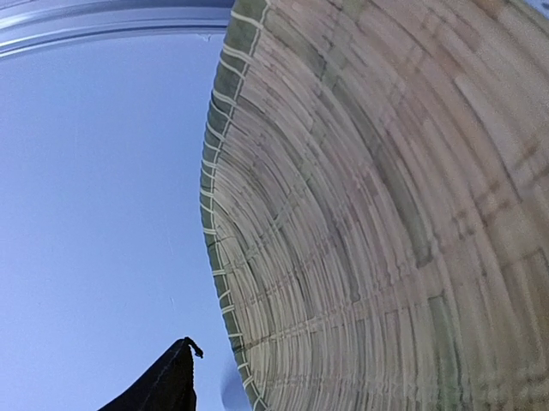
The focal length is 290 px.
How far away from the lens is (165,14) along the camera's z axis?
161 mm

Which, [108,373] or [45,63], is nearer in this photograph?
[45,63]

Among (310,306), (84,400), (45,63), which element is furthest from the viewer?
(84,400)

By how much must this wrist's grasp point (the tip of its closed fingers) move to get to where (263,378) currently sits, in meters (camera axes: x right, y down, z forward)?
(-0.009, 0.051, 0.059)

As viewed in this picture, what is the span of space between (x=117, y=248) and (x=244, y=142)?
0.463 ft

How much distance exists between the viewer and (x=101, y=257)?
200mm

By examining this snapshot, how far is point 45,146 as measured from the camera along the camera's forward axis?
0.546 ft

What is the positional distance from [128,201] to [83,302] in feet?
0.320

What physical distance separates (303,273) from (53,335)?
233 millimetres

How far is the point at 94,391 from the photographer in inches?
8.35

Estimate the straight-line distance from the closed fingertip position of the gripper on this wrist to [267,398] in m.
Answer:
0.076

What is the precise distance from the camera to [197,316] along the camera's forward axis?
0.799 ft

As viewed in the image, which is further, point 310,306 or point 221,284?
point 221,284

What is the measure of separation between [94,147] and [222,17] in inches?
5.22

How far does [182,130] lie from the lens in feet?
0.686

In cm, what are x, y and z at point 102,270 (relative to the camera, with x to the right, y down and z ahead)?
(-13.9, 5.2, 20.2)

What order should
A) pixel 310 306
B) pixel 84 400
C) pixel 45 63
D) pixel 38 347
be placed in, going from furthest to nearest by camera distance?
pixel 84 400 > pixel 38 347 > pixel 45 63 > pixel 310 306

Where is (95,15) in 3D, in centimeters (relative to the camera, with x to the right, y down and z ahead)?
(-12.0, -12.6, 14.1)

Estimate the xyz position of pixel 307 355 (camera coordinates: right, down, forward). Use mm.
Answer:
(15, 73, 128)

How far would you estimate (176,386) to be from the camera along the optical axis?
0.073 metres

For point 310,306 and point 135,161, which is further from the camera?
point 135,161

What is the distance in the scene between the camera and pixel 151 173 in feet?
0.675

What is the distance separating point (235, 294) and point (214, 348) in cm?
11.2

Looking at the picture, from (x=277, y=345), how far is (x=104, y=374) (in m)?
0.195

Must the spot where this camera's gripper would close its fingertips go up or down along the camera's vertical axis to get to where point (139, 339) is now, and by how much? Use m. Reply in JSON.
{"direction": "down", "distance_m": 0.069}

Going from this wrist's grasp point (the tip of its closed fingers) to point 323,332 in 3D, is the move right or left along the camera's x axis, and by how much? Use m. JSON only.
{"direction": "right", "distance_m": 0.019}

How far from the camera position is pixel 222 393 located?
0.272 metres
